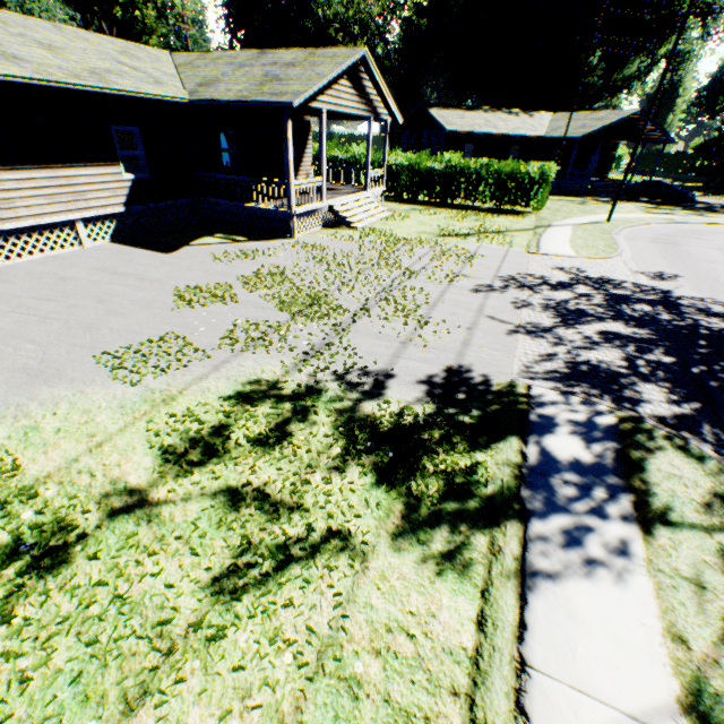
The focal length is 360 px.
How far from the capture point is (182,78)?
48.5 feet

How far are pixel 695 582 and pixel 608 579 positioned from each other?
0.86 meters

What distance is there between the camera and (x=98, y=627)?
121 inches

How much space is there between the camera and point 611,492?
4.40m

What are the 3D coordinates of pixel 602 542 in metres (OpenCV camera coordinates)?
(2.55, 1.91, 3.84)

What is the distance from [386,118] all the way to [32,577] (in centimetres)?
2287

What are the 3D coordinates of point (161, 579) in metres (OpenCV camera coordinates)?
(-1.89, 2.05, 3.41)

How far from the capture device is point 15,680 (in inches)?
108

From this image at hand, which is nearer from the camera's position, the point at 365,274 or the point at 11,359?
the point at 11,359

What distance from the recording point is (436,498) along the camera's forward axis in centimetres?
429

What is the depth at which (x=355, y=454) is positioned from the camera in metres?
4.85

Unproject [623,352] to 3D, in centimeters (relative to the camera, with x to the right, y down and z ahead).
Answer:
(547, -20, 757)

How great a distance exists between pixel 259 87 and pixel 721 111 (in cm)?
6312

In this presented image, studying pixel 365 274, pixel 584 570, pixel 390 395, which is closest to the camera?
pixel 584 570

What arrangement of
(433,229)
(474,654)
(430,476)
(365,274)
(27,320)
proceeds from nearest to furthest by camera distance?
(474,654)
(430,476)
(27,320)
(365,274)
(433,229)

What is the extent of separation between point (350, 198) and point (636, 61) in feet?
160

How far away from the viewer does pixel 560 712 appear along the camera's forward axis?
2.67m

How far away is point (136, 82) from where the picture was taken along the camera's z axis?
39.4ft

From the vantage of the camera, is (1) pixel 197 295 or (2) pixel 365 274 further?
(2) pixel 365 274

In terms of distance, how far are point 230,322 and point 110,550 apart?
5.19 metres

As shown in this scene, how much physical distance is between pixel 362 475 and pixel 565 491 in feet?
8.07

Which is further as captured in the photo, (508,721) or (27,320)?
(27,320)

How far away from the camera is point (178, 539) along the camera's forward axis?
12.3 ft
